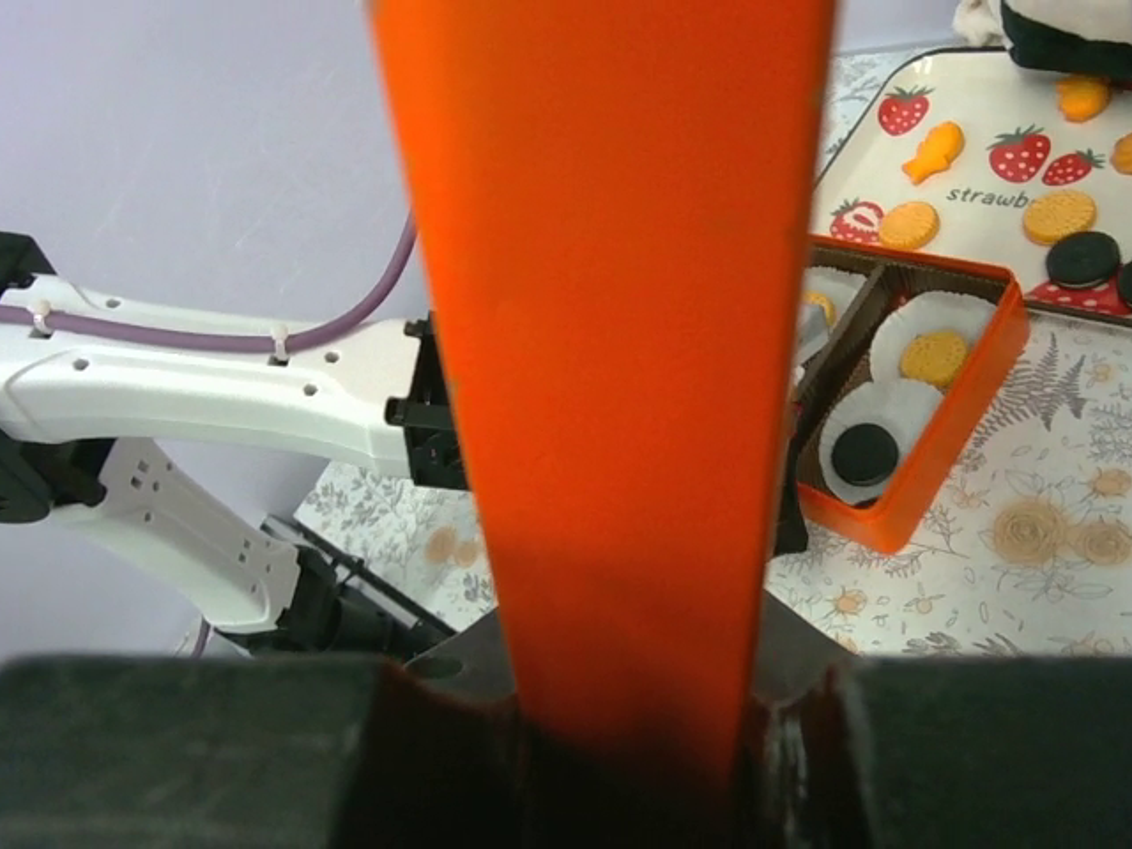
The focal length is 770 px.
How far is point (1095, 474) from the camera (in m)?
0.464
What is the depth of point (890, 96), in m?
0.738
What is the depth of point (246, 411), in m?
0.344
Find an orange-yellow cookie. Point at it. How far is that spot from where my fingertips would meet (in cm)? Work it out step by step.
Where the fingertips would meet: at (645, 527), depth ≈ 14.9 cm
Orange-yellow cookie: at (910, 221), depth ≈ 63.7 cm
Forward = object depth - fingertip depth = 63.7 - 14.9 = 48.8 cm
Right of the fingertips ≈ 21.9 cm
Down from the fingertips ≈ -19.5 cm
Total distance = √(forward² + right² + down²) = √(48.8² + 21.9² + (-19.5)²) = 56.9 cm
